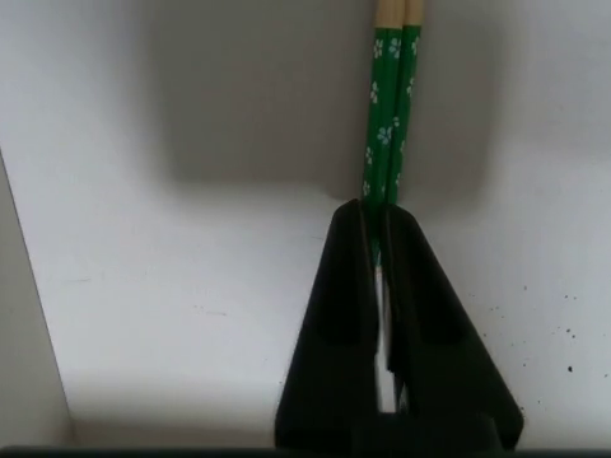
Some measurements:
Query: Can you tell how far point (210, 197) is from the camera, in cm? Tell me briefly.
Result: I'd say 15.3 cm.
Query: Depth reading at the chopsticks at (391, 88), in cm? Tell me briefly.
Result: Roughly 12.2 cm from the viewpoint.
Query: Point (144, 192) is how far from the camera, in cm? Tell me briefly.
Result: 15.2 cm from the camera.
